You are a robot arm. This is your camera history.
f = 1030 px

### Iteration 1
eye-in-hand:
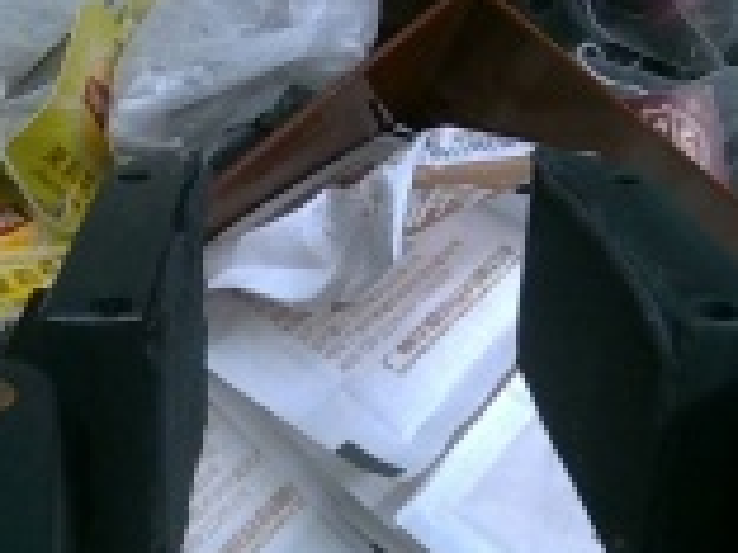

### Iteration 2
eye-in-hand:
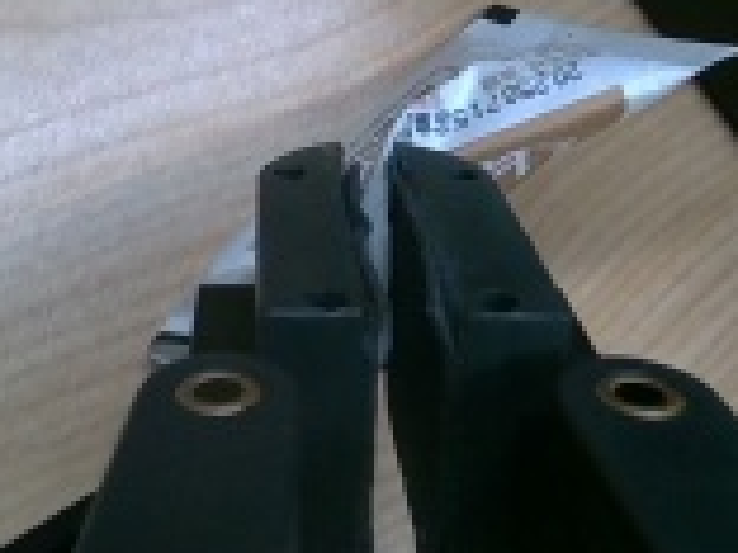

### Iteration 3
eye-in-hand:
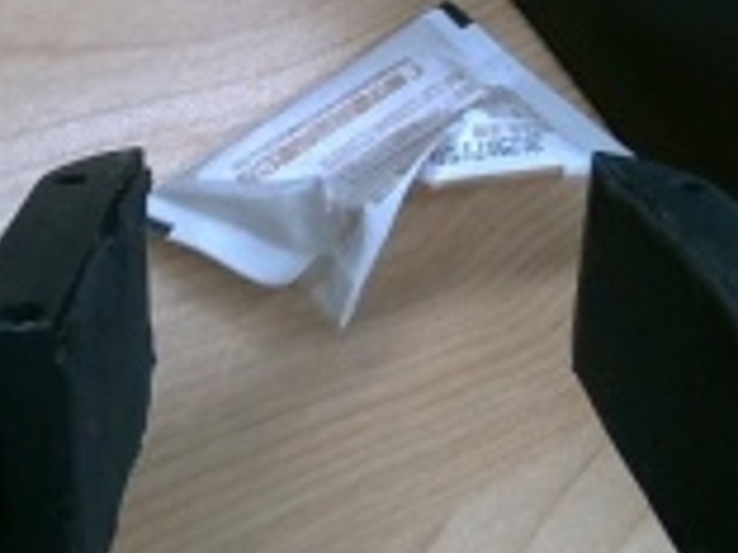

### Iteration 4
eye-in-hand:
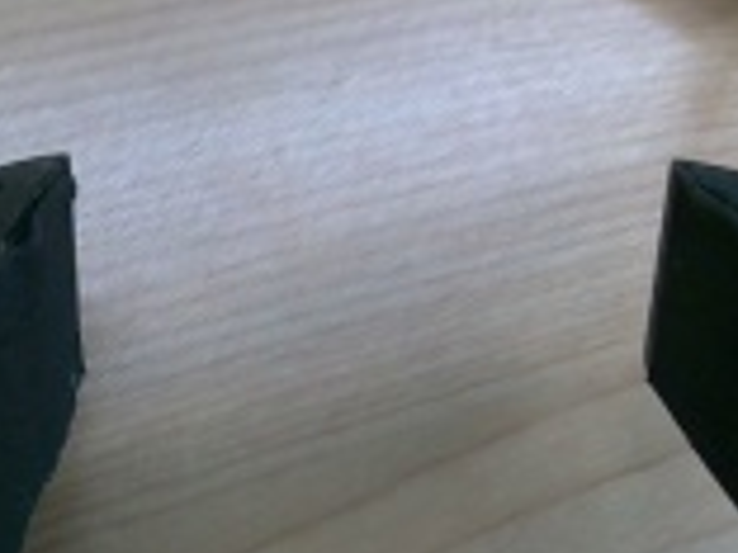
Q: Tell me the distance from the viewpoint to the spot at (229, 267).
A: 11.8 cm
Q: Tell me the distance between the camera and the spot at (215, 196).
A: 12.0 cm
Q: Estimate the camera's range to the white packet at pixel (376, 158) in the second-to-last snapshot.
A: 14.2 cm
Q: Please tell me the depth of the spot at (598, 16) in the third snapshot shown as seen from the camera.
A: 16.5 cm
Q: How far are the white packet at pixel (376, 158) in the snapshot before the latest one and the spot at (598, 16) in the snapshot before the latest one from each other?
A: 4.9 cm
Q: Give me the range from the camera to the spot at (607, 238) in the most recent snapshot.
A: 13.1 cm
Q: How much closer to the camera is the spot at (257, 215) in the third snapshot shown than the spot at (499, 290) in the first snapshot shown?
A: 2.9 cm
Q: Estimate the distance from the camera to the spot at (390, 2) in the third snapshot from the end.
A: 13.8 cm
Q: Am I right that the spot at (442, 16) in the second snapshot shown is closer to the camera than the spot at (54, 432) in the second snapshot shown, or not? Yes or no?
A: no
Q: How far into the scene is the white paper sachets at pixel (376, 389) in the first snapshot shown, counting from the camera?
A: 15.5 cm
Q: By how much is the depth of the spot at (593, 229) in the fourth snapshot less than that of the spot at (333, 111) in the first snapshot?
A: 2.8 cm
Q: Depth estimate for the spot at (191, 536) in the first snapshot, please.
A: 15.4 cm
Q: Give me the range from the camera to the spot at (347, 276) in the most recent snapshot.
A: 12.1 cm
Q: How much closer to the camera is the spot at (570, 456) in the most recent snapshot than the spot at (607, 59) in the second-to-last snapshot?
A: 4.6 cm
